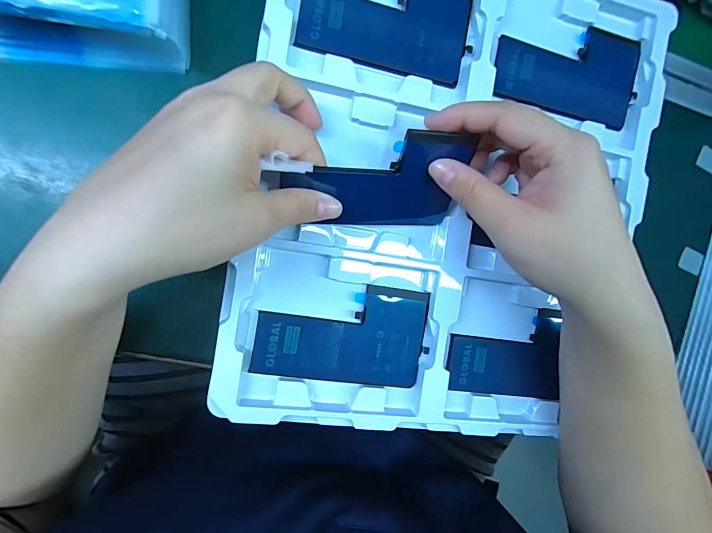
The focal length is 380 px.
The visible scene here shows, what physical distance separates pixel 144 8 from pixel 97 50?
0.050m

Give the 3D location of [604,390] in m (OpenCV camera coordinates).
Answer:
(0.151, 0.075, 0.232)

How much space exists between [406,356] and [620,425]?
0.449 feet

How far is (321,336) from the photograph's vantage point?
0.803 feet

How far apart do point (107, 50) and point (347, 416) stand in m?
0.281

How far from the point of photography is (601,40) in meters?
0.279

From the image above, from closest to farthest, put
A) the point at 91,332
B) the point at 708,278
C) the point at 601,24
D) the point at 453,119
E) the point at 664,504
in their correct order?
the point at 91,332
the point at 453,119
the point at 664,504
the point at 601,24
the point at 708,278

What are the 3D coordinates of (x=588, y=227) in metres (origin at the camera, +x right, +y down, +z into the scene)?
(0.111, -0.019, 0.182)

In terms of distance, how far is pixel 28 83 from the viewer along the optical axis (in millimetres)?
241

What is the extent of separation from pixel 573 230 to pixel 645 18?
0.214 m

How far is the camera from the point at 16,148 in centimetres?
24.4

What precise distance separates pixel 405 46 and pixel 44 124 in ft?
0.788

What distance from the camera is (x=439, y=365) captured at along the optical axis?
25.5 centimetres

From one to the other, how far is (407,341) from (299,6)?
0.223m

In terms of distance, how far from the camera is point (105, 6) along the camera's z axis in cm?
21.6

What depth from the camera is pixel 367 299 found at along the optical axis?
0.252 metres

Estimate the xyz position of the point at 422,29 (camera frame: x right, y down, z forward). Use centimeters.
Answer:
(4.4, -15.6, 25.2)

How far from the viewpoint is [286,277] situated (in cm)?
24.4

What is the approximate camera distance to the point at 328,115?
0.244 meters

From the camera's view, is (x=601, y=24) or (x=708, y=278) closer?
(x=601, y=24)

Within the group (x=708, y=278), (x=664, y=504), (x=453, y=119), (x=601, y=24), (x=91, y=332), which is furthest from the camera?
(x=708, y=278)

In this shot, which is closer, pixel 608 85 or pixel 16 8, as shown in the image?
pixel 16 8

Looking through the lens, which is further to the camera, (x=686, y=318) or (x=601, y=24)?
(x=686, y=318)
